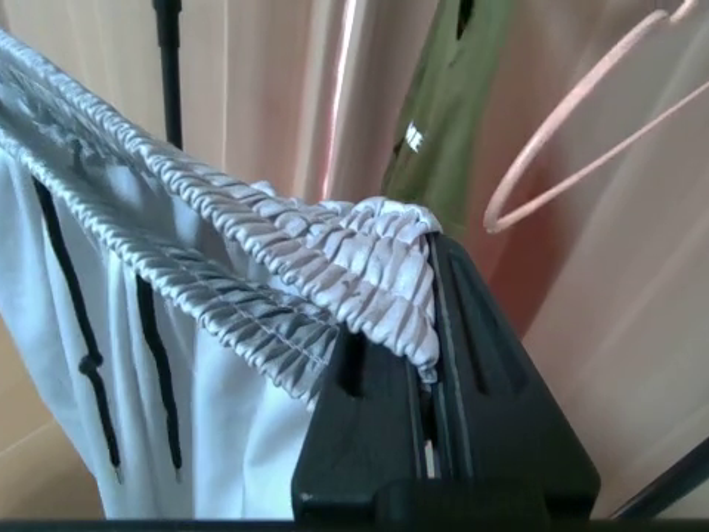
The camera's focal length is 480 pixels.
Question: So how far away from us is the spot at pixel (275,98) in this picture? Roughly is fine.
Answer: about 666 mm

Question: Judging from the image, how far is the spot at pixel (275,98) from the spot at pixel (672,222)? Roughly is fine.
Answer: about 513 mm

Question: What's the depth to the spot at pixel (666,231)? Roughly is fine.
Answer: about 514 mm

